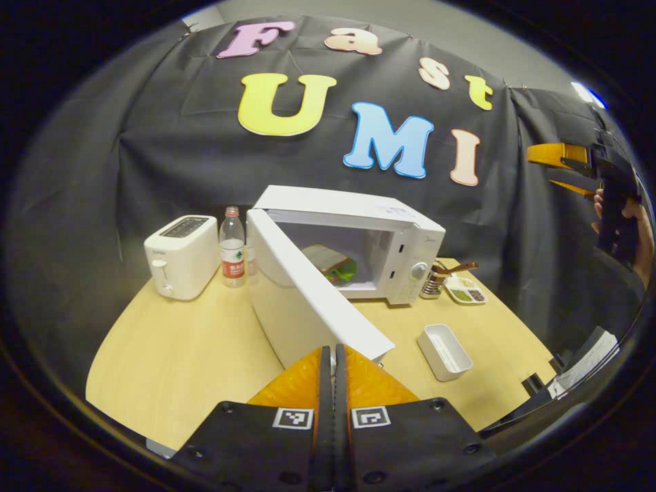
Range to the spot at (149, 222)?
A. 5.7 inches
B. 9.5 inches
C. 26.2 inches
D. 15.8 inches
C. 26.2 inches
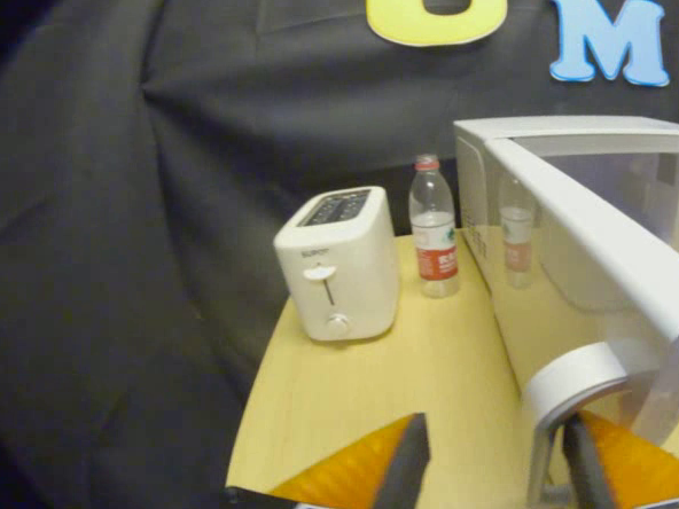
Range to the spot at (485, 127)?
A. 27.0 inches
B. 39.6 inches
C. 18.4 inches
C. 18.4 inches
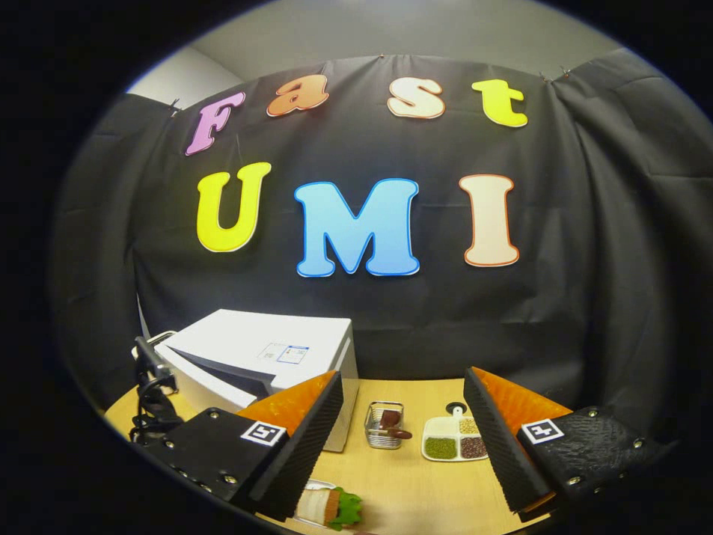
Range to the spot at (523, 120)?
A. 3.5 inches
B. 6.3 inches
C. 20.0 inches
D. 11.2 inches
C. 20.0 inches
